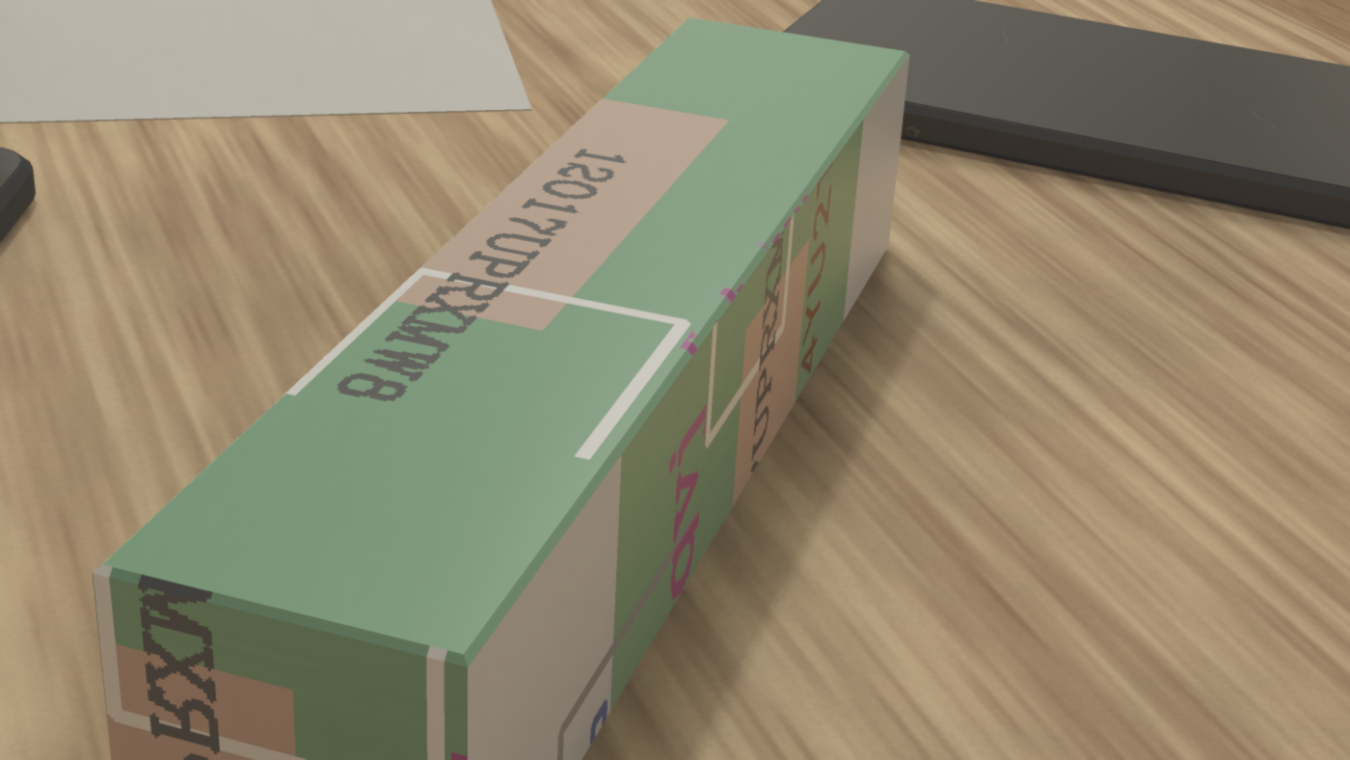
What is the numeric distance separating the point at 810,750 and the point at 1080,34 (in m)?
0.261

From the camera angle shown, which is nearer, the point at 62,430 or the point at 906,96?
the point at 62,430

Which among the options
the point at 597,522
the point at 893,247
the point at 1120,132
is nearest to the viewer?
the point at 597,522

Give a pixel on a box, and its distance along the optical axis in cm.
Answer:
(520, 432), 23.4 cm

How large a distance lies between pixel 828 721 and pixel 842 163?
102 mm

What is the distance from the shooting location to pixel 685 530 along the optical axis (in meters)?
0.268

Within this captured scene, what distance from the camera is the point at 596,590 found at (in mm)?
233

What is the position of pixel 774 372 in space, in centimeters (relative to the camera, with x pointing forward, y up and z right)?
(30.2, 0.1, 1.5)

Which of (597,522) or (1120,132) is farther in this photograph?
(1120,132)

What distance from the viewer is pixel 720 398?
27.3 centimetres

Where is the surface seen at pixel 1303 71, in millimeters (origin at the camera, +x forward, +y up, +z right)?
(449, 68, 138)

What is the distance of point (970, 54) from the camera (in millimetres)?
447

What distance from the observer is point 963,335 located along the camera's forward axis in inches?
13.62

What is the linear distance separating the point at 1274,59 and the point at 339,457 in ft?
0.972

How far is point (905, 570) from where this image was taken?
28.2 centimetres

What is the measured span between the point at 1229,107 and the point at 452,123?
16.2 centimetres

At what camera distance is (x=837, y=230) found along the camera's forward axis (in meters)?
0.326

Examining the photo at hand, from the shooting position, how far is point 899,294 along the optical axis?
35.8cm
